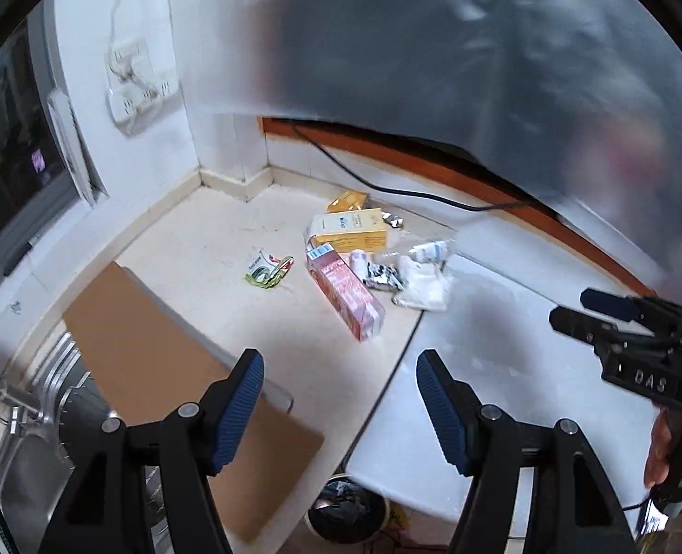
depth at the spot at <390, 442> = 28.9 centimetres.
the spot at <555, 345> camera range = 36.5 centimetres.
Euclidean distance the spot at <390, 442> to the spot at <190, 369> = 26.5 centimetres.
